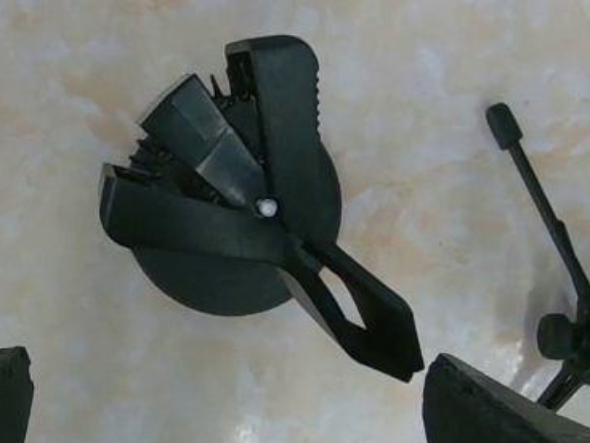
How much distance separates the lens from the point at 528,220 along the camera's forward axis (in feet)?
1.205

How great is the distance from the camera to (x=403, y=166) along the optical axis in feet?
1.193

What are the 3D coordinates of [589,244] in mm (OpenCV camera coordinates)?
(148, 13, 368)

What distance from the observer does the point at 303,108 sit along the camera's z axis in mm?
133

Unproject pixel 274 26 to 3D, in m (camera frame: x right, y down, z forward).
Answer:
(-0.012, -0.098, 0.362)

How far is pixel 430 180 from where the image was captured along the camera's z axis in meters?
0.364

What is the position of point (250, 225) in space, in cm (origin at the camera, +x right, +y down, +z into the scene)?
(-0.9, 0.1, 13.4)

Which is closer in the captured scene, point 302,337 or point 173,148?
point 173,148

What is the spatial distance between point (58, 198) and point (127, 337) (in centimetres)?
8.1

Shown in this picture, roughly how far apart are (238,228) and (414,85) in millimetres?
252

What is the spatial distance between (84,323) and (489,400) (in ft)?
0.900

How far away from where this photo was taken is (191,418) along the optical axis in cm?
35.1

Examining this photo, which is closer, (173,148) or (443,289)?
(173,148)

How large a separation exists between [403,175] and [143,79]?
141 millimetres

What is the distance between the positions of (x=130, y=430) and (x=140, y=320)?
2.31 inches

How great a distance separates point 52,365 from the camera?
34.7cm

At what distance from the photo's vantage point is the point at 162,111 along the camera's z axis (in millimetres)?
129

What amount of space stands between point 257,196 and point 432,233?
0.793ft

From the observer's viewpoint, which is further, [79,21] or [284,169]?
[79,21]

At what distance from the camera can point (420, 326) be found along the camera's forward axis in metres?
0.360

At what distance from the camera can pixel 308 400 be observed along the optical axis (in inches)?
14.00
